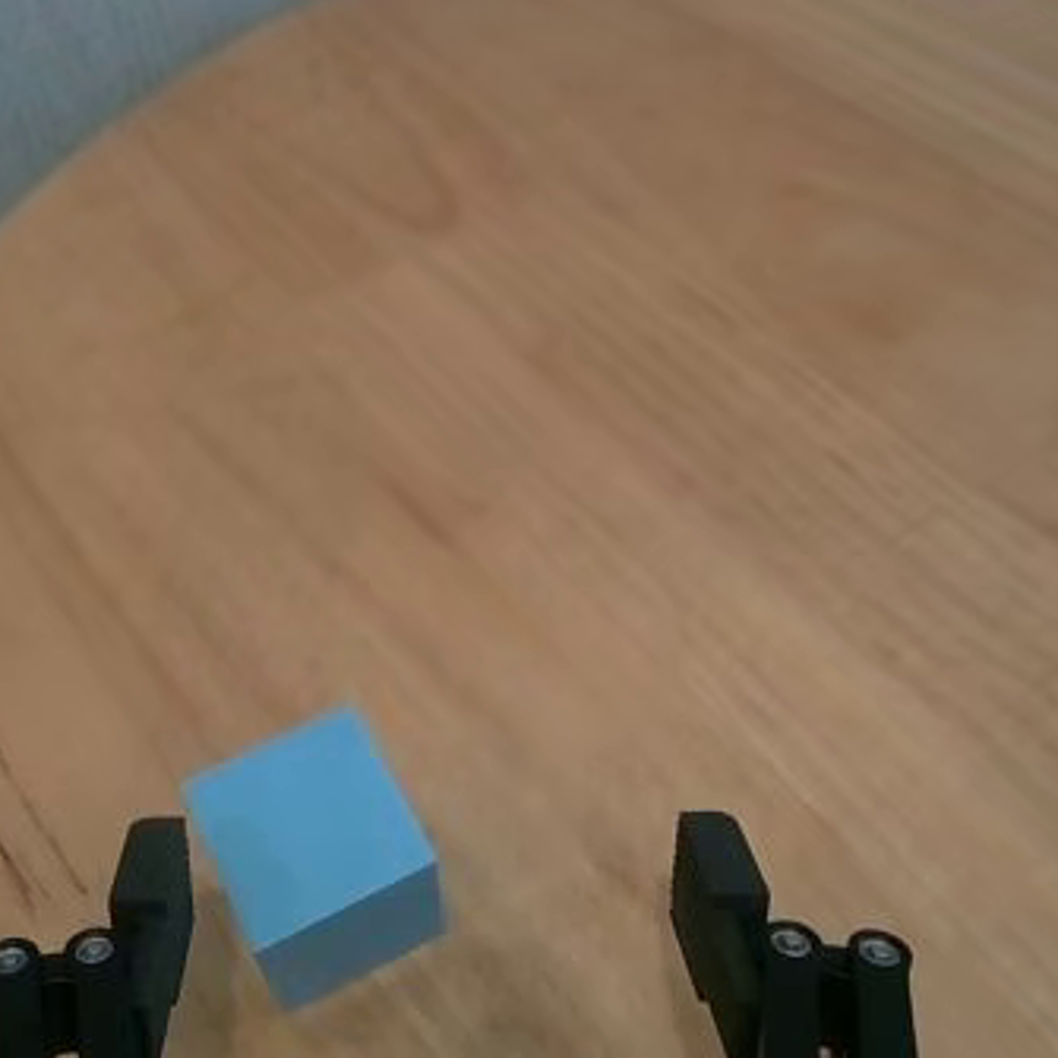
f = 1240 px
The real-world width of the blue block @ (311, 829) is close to 2.9 centimeters.
